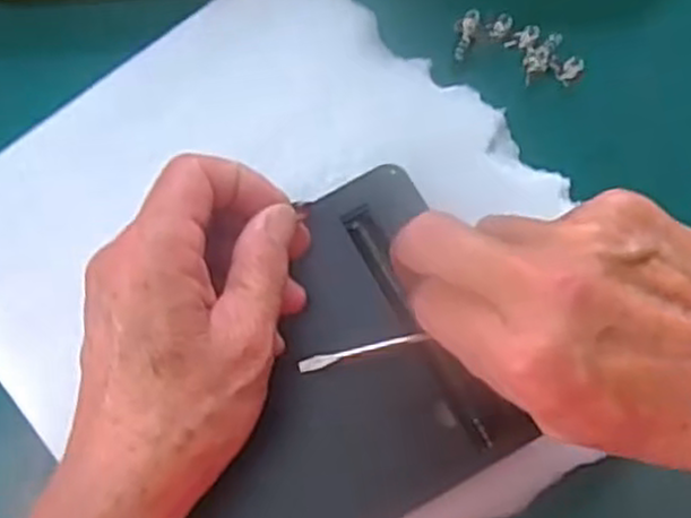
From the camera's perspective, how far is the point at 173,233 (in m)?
0.258

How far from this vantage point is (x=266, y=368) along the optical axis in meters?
0.268

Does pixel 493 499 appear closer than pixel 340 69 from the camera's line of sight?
Yes

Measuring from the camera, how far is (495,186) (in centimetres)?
34.5

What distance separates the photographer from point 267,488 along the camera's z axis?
1.058 feet

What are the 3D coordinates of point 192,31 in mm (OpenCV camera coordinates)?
(-65, -98, 350)

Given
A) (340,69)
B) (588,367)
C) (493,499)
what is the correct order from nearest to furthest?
(588,367)
(493,499)
(340,69)

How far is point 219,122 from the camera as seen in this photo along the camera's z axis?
0.342 metres

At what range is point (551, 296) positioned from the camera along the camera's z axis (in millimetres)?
241

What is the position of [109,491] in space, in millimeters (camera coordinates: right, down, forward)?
(-68, 66, 243)

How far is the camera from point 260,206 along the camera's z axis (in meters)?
0.294

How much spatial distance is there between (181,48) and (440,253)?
0.501 ft

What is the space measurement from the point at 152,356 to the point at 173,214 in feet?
0.148

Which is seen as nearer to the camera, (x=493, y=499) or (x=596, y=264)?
(x=596, y=264)

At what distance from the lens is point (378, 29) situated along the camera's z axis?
35.9 centimetres

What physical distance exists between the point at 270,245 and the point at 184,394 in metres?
0.062

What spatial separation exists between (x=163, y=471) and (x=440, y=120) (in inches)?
7.25

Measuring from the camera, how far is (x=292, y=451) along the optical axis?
12.99 inches

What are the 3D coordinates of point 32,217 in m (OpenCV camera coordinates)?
(-0.125, -0.016, 0.326)

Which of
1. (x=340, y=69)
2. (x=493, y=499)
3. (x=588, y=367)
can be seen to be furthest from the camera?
(x=340, y=69)

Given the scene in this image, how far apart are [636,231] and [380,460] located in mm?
139

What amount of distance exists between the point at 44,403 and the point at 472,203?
18.1 cm
